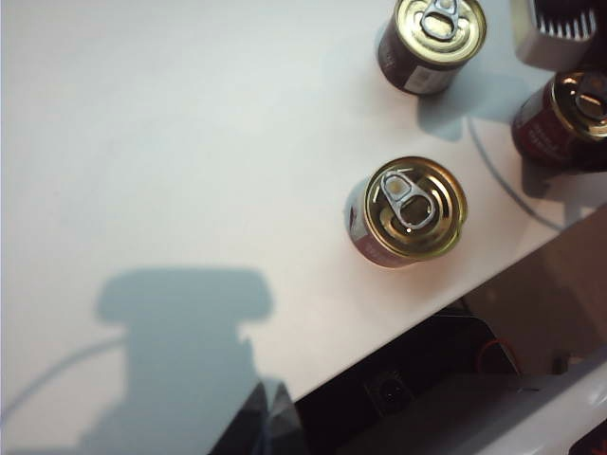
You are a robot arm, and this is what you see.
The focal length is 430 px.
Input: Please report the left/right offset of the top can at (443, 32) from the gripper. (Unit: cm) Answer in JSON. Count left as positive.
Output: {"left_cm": -8.1}
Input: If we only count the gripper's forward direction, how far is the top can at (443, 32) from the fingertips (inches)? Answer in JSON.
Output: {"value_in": 7.9}
